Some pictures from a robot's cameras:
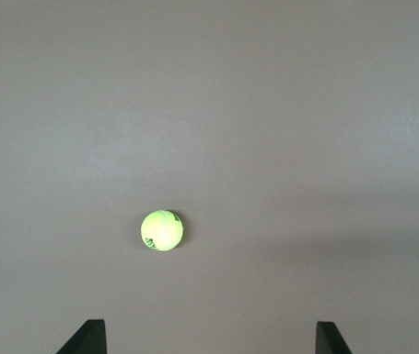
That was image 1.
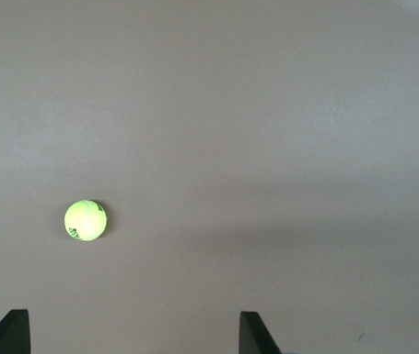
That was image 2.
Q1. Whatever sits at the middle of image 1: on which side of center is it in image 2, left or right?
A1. left

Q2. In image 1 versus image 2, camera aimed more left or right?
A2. left

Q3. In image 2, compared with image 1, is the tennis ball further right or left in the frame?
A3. left

